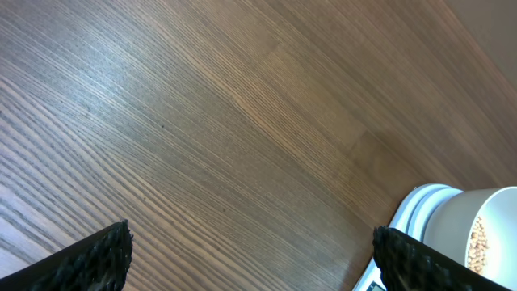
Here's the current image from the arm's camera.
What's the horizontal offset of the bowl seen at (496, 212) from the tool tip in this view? right 31.2 cm
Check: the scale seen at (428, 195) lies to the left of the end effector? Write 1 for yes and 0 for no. 0
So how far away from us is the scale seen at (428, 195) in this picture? 34.6 cm
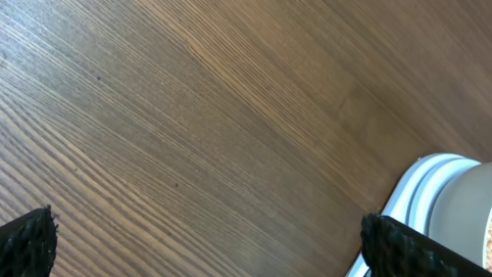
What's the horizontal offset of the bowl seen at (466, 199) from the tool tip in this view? right 22.1 cm
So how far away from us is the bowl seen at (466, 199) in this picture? 28.9 cm
